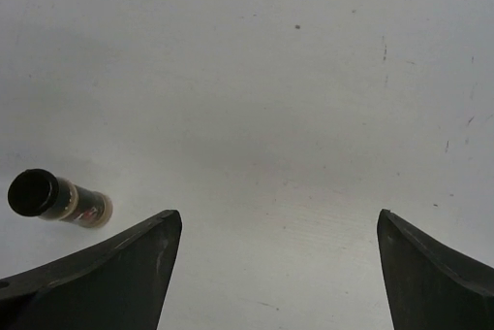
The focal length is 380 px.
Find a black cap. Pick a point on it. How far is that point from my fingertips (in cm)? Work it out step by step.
Where the fingertips would meet: pixel (277, 220), depth ~ 14.9 cm
Black cap: pixel (34, 190), depth ~ 31.0 cm
Forward = object depth - fingertip depth = 31.0 - 14.9 = 16.1 cm
Right of the fingertips ~ -20.8 cm
Down from the fingertips ~ -0.6 cm
Distance = sqrt(forward**2 + right**2 + down**2) = sqrt(16.1**2 + (-20.8)**2 + (-0.6)**2) = 26.3 cm
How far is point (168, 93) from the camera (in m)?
0.446
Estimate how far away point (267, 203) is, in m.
0.413
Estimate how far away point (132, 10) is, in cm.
47.4
